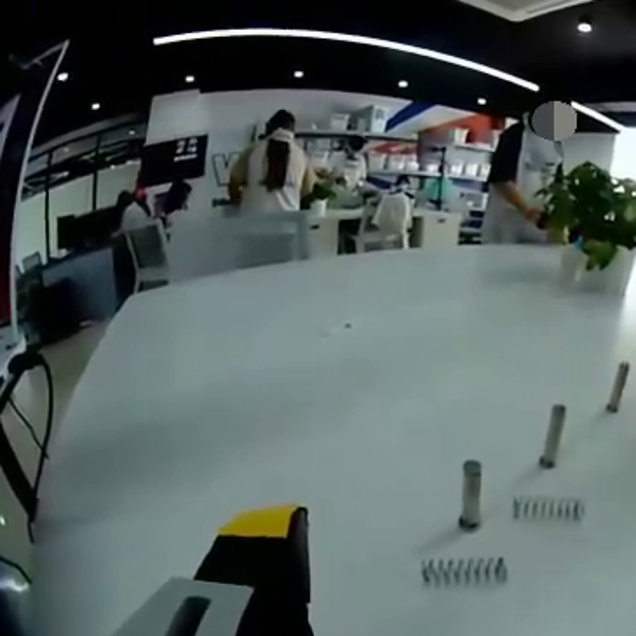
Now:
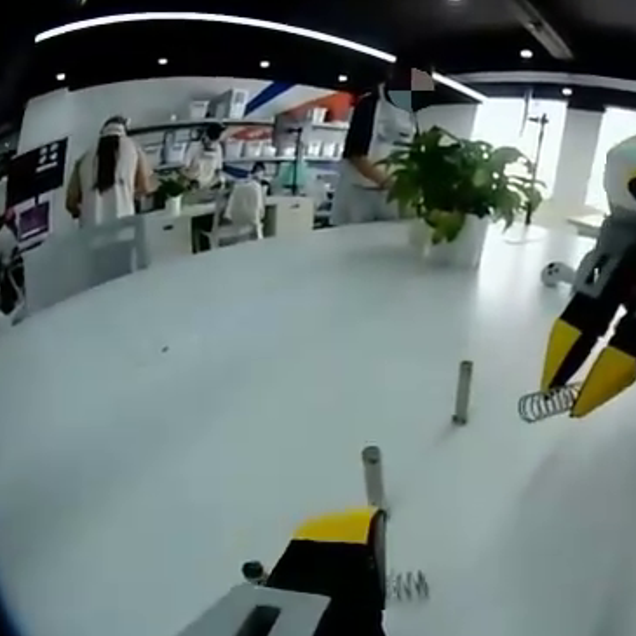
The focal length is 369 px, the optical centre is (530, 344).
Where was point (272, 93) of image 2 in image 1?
[412, 111]
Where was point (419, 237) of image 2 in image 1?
[570, 263]
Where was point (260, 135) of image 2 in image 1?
[402, 150]
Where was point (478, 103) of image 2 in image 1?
[616, 132]
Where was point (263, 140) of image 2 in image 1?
[406, 155]
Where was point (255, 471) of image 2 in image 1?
[441, 427]
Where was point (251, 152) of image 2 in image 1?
[394, 165]
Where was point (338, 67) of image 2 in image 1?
[476, 90]
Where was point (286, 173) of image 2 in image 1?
[431, 188]
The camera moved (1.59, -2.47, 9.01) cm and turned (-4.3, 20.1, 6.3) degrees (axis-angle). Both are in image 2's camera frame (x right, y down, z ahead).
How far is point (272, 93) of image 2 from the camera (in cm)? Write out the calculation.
In image 1: (412, 111)
Lens distortion: too large to triangulate
Depth ~ 309.3 cm
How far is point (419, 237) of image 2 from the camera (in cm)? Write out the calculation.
In image 1: (570, 263)
Lens distortion: too large to triangulate
Depth ~ 85.8 cm
